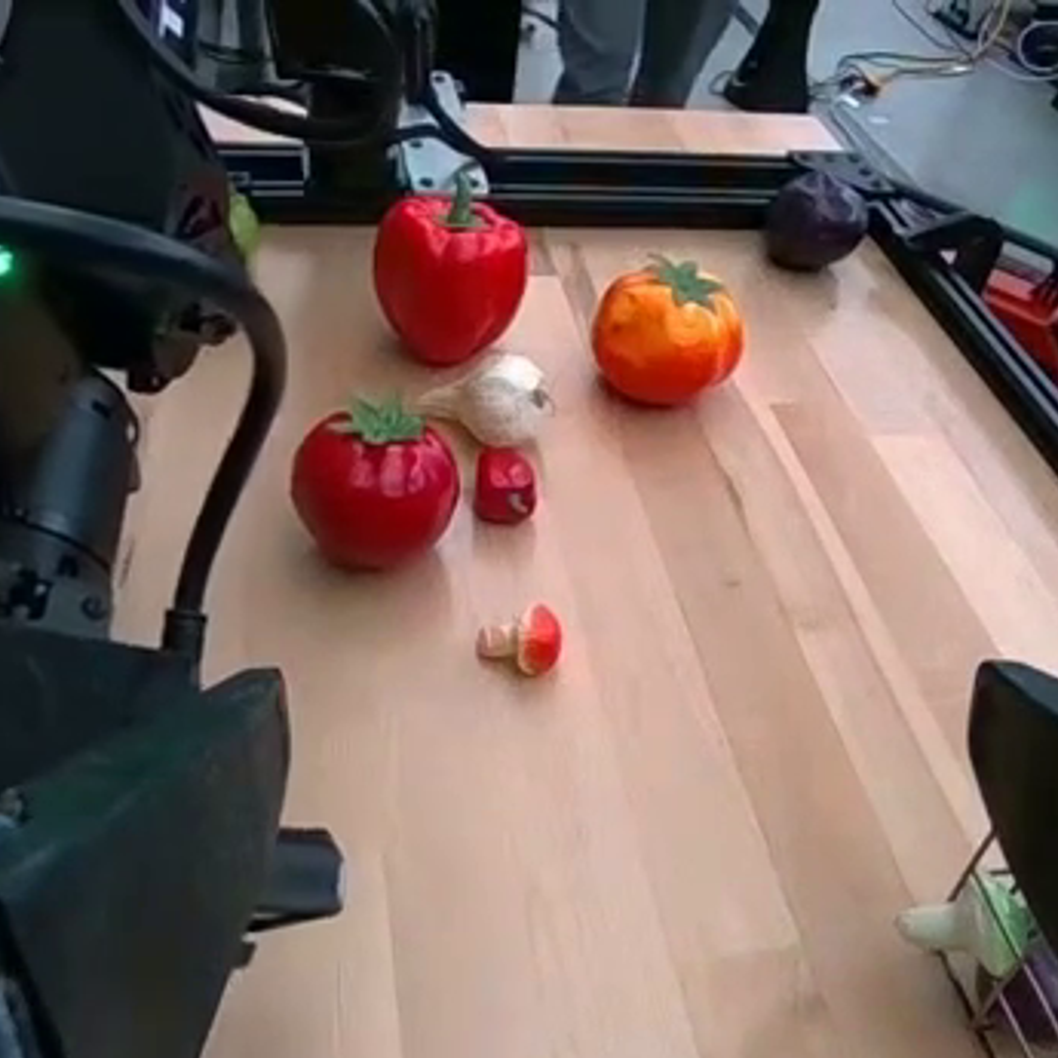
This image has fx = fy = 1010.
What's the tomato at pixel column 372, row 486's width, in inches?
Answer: 2.7 inches.
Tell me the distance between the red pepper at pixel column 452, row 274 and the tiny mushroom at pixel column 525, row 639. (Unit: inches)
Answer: 8.0 inches.
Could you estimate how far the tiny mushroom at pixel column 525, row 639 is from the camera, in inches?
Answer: 16.2 inches.
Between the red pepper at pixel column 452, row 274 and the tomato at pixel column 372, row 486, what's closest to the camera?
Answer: The tomato.
